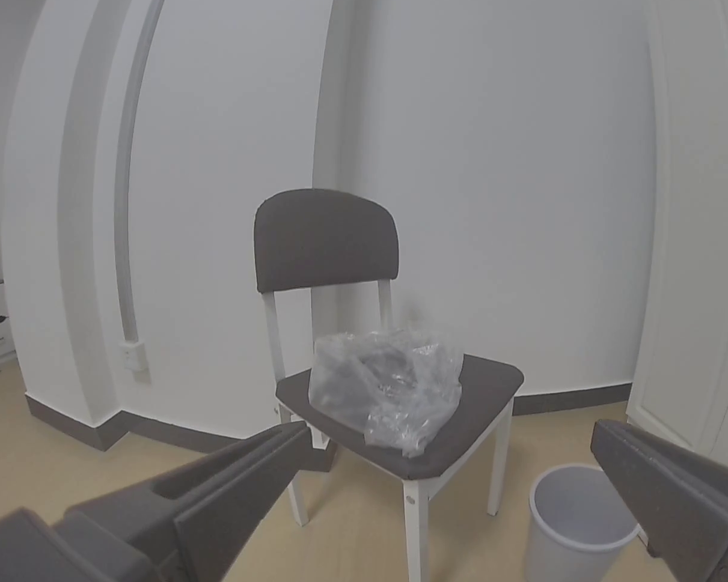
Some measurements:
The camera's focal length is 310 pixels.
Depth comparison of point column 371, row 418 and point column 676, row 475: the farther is point column 371, row 418.
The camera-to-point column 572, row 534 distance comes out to 513 mm.
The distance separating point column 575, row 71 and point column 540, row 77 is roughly 160 mm.
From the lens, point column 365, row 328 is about 1096 mm away.
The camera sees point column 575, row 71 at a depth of 798 mm.
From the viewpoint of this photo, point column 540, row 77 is 832 mm away.
